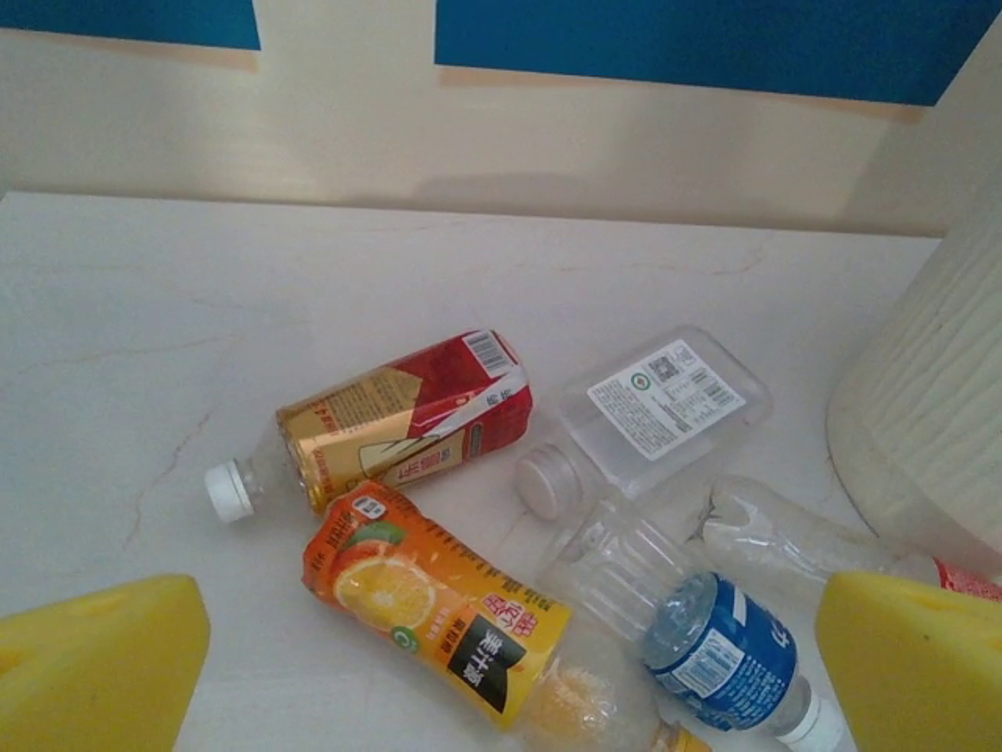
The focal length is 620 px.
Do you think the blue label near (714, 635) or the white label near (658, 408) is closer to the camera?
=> the blue label
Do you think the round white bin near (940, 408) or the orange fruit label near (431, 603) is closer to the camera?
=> the orange fruit label
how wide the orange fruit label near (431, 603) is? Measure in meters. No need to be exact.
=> about 0.05 meters
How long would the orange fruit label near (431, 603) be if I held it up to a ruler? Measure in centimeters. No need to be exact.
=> about 12 centimeters
